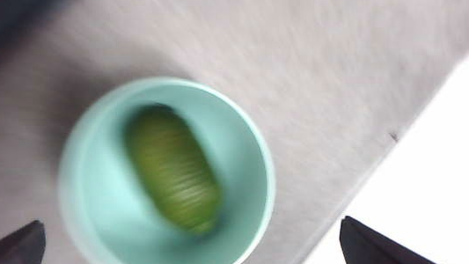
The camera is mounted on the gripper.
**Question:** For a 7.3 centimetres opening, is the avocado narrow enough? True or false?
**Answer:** true

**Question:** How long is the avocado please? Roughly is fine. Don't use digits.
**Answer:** nine centimetres

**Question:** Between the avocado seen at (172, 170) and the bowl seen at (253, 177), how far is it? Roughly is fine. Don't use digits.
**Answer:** five centimetres

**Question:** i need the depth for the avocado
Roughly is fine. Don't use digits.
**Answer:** twenty-four centimetres

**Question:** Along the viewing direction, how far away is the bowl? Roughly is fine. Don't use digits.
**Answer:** twenty-six centimetres

